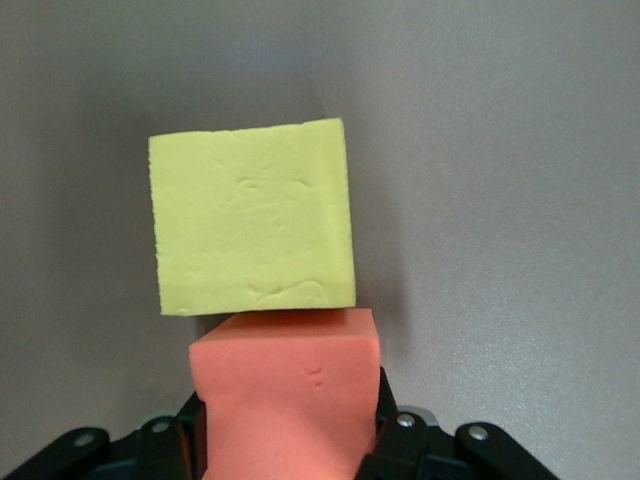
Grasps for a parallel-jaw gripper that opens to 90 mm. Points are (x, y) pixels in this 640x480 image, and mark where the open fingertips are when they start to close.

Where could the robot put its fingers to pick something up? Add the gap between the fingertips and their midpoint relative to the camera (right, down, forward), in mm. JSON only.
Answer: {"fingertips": [[257, 125], [295, 320]], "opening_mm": 77, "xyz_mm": [-18, -8, 150]}

